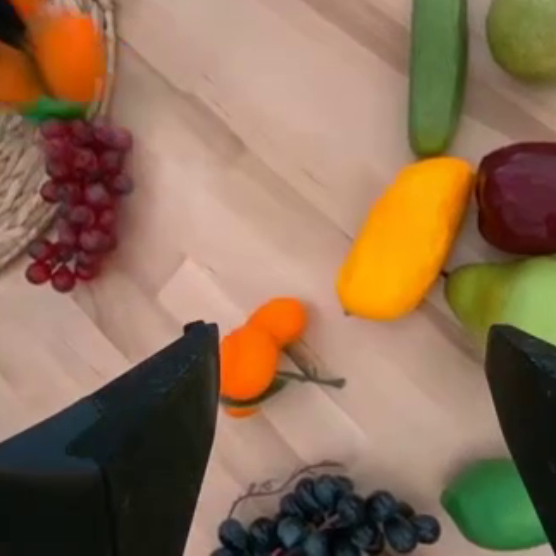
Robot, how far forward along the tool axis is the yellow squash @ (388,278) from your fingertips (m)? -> Around 0.211m
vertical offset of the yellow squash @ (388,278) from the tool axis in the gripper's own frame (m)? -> Down 0.077m
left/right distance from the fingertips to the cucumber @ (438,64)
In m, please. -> Right 0.073m
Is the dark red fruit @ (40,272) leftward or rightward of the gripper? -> Left
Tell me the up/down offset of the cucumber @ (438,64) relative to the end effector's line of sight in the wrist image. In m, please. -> Up 0.042m
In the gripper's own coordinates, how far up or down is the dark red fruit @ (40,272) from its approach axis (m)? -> Down 0.107m
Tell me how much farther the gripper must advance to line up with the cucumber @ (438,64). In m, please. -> Around 0.281m
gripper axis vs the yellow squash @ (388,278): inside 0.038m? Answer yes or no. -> No
